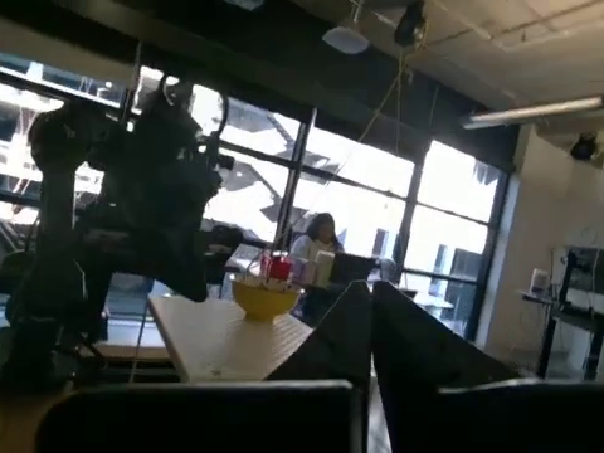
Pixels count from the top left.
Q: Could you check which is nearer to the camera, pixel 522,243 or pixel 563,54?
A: Pixel 563,54 is in front.
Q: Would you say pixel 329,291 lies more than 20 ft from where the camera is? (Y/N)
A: N.
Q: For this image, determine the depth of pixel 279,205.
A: I'd estimate 12.0 ft.
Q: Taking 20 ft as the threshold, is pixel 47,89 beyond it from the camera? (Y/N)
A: N.
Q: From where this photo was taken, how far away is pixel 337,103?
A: About 11.7 ft from the camera.
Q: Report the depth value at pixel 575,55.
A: Roughly 10.0 ft.
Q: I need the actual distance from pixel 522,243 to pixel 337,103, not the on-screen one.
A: Close to 8.7 ft.
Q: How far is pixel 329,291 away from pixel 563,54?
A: Estimated: 8.8 ft.
